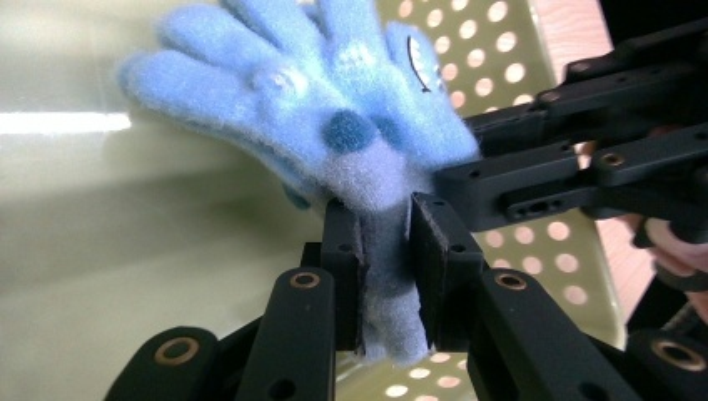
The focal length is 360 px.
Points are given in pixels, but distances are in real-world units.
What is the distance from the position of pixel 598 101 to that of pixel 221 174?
0.14m

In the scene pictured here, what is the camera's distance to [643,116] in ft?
0.40

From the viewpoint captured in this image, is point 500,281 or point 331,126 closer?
point 500,281

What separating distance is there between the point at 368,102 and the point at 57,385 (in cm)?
12.3

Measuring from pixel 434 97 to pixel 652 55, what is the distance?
0.270ft

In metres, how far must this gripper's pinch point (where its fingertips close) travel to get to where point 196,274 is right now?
0.07

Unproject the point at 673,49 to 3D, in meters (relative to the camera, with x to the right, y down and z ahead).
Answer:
(0.111, -0.053, 0.126)

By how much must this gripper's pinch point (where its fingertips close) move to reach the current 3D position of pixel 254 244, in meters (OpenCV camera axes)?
(-0.051, 0.011, 0.037)

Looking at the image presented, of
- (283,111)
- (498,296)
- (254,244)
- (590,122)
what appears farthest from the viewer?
(254,244)

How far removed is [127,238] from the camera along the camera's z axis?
0.12 meters

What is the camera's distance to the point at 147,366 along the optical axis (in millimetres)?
50

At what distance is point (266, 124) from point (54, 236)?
82mm

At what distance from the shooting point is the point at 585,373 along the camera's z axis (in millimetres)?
45

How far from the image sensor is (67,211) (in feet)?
0.38

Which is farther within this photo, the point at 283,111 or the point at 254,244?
the point at 254,244

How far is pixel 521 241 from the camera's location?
178 mm

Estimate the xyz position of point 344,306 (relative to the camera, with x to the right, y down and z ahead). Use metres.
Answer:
(-0.002, 0.022, 0.076)

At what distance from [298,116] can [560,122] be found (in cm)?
9.5

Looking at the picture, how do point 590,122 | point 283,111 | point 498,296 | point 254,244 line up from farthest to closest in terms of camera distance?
point 254,244 > point 590,122 > point 283,111 > point 498,296

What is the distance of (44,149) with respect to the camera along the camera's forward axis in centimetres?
11.3

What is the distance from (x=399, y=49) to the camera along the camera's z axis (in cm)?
10.6

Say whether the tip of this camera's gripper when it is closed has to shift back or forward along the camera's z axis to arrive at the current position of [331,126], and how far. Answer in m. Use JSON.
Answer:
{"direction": "back", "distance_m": 0.024}

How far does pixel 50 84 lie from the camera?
11.7 cm

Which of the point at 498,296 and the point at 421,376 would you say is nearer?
the point at 498,296

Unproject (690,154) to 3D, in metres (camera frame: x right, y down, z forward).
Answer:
(0.085, -0.012, 0.091)

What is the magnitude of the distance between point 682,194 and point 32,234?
18.0 cm

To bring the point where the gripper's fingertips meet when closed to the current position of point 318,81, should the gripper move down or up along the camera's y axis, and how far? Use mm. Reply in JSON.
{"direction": "up", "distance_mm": 39}
